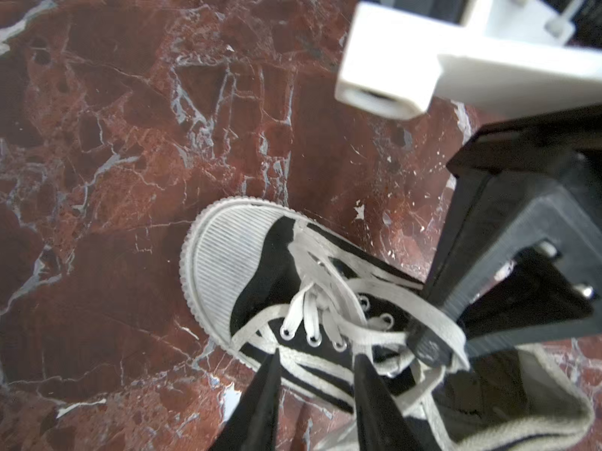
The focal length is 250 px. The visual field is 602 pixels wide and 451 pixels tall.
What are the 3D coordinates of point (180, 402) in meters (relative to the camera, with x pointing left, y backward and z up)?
(0.079, -0.173, -0.109)

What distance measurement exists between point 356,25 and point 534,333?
0.121 metres

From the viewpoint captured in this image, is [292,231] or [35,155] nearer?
[292,231]

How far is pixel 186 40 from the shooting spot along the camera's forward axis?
8.35 inches

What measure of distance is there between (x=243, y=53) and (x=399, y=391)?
0.250 meters

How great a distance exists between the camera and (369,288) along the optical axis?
138mm

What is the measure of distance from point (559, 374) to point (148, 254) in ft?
0.828

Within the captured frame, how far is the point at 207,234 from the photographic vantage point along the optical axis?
15.2 cm

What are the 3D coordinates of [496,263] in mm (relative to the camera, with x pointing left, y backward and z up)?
(-68, -84, -12)

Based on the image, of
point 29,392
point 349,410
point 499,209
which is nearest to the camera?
point 499,209

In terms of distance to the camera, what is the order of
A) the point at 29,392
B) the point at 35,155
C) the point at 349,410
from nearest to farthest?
the point at 349,410
the point at 29,392
the point at 35,155

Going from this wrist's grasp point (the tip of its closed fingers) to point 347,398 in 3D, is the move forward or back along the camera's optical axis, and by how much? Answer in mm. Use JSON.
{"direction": "forward", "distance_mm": 40}

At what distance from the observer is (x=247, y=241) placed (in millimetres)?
153

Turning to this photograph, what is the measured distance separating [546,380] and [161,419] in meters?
0.228

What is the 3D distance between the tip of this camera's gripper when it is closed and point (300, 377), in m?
0.055

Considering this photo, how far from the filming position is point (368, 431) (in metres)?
0.069

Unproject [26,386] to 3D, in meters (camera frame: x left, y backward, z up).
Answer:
(0.169, -0.168, -0.093)

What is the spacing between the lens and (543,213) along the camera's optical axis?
2.87 inches

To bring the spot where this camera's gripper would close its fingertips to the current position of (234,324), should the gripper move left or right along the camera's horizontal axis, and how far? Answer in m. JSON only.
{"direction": "left", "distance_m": 0.043}

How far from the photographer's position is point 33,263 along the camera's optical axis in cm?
17.8

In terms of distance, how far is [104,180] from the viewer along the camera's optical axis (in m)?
0.190

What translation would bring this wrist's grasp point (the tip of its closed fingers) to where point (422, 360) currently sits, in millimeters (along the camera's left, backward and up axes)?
(-49, -15, -5)

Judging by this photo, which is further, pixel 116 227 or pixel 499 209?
pixel 116 227

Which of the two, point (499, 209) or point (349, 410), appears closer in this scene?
point (499, 209)

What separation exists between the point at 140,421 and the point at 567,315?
23.4 centimetres

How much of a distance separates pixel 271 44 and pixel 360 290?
0.204 metres

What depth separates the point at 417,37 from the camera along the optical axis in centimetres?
6.7
